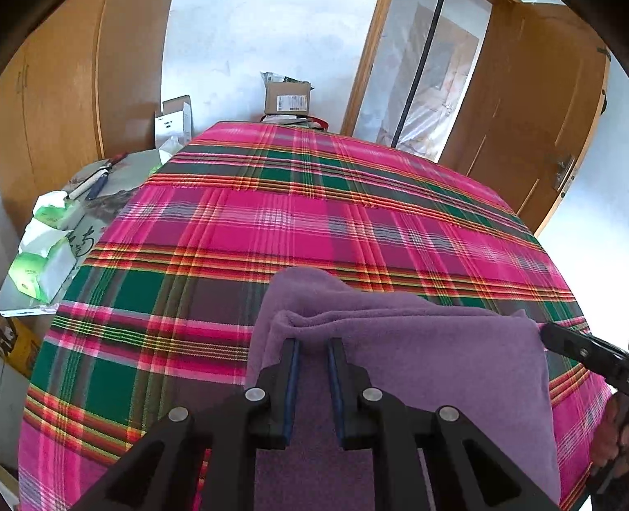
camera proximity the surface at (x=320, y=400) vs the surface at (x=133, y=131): The surface at (x=320, y=400)
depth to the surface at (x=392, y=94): 131.8 cm
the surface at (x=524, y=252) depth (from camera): 34.6 cm
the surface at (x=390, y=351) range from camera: 12.0 cm
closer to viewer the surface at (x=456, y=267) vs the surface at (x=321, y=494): The surface at (x=321, y=494)
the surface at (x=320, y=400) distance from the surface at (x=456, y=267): 22.2 cm
